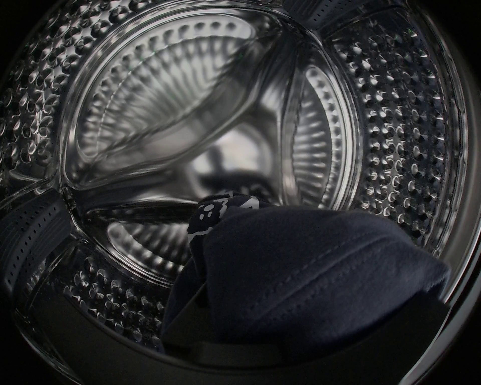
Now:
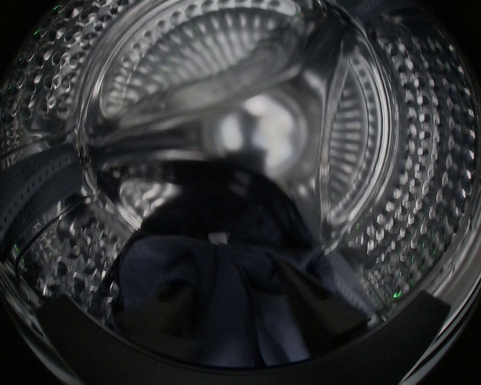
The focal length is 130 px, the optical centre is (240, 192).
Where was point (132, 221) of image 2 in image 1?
[122, 258]
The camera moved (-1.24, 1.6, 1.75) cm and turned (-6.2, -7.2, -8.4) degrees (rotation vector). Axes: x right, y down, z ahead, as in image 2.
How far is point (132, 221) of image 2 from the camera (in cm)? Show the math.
Match in image 1: (122, 258)
Lens distortion: too large to triangulate
Estimated depth ≈ 15.7 cm
